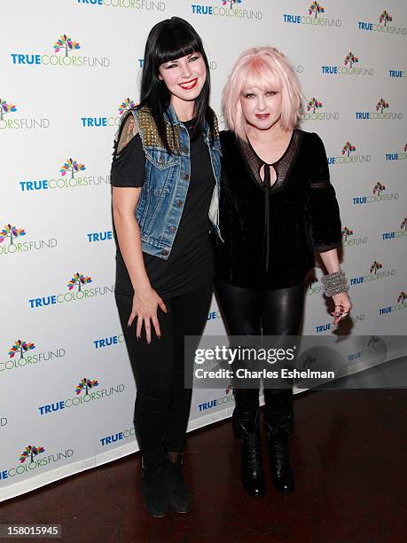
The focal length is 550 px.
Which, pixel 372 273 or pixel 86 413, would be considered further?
pixel 372 273

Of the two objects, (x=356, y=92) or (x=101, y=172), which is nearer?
(x=101, y=172)

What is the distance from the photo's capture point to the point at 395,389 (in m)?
2.96

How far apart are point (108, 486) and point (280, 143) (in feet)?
5.00

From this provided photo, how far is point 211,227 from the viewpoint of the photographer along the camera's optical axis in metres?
2.02

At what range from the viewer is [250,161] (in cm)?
196

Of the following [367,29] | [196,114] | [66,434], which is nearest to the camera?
[196,114]

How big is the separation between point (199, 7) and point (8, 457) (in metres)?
1.96

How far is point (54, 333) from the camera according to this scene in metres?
2.18

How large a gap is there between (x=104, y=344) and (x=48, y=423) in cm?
39

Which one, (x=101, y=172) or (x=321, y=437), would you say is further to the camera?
(x=321, y=437)

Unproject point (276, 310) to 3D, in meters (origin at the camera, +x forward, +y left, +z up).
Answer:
(2.06, -0.27, -0.14)

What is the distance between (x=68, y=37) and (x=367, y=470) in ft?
6.75

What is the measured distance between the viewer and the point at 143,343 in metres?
1.85

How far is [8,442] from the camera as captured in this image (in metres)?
2.17

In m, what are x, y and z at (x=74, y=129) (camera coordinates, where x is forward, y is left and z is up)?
(2.04, 0.48, 0.53)

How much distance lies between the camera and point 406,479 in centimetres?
223

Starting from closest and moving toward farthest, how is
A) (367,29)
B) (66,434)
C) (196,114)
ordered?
(196,114) → (66,434) → (367,29)

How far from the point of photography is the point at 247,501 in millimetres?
2135

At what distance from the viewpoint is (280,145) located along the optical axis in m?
1.97

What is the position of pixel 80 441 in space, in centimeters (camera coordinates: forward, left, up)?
(235, 53, -73)

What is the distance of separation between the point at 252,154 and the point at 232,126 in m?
0.13

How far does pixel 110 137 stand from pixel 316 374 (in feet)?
5.61
